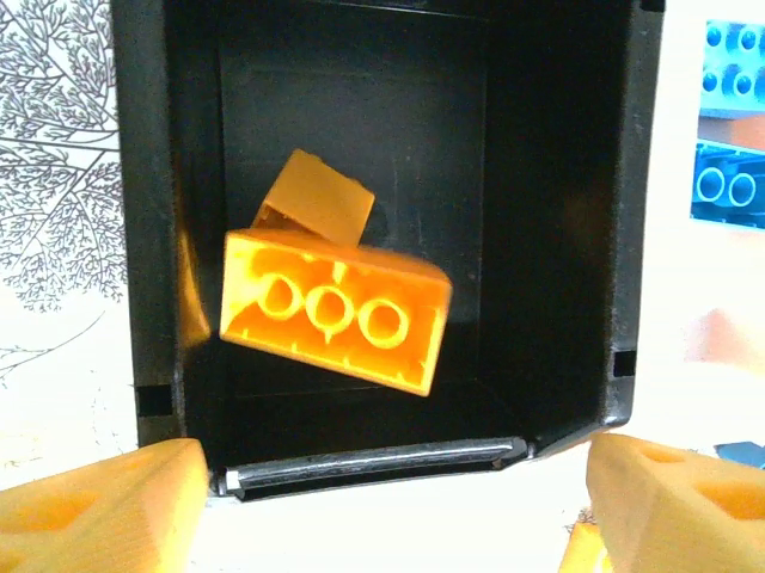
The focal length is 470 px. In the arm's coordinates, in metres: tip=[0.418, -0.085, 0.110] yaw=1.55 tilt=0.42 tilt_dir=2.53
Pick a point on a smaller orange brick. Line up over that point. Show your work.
Smaller orange brick: at (313, 197)
Going straight down, the gripper lands at: (337, 351)
Offset right in the picture ≈ -0.008 m
Offset up in the picture ≈ 0.058 m
Picture right, in the arm's axes = (cos(yaw), sin(yaw)) = (cos(1.55), sin(1.55)) = (0.021, 1.000)
Picture up, in the arm's axes = (-sin(yaw), cos(yaw)) = (-1.000, 0.021)
Move = offset right × picture right + offset up × picture up = -0.008 × (0.021, 1.000) + 0.058 × (-1.000, 0.021) = (-0.058, -0.007) m
New position = tip + move = (0.418, -0.085) + (-0.058, -0.007) = (0.360, -0.092) m
Length of the move = √((-0.058)² + (-0.007)²) = 0.058 m
Already lined up (within 0.02 m)? 0.058 ≥ 0.02, so no
